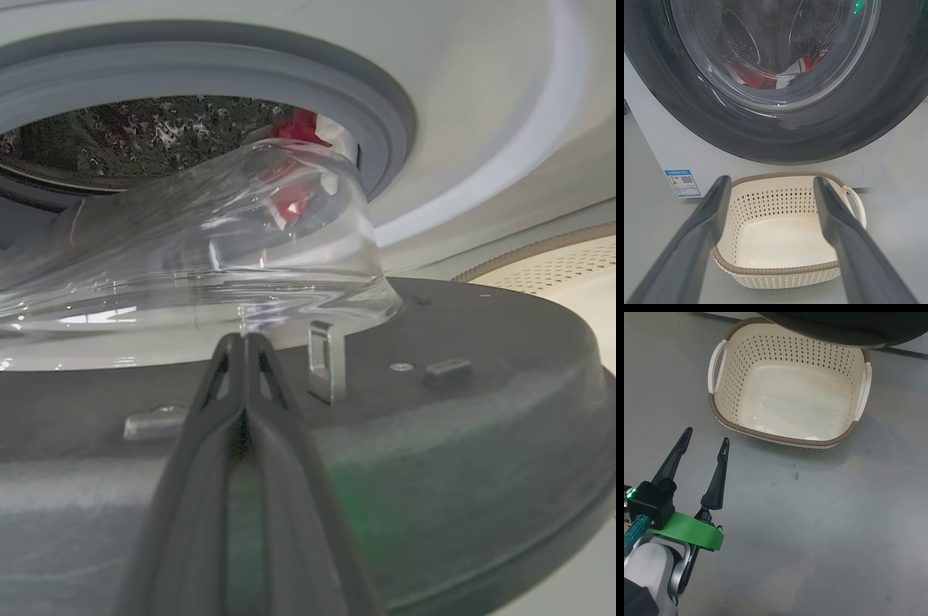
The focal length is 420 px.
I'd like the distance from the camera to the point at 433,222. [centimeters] The point at 433,222 sits about 39.1 cm away.
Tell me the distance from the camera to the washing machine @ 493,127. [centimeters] About 25.7 cm.
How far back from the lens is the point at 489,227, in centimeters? That's 44.1 cm.
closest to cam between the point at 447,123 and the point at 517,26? I'd say the point at 517,26.
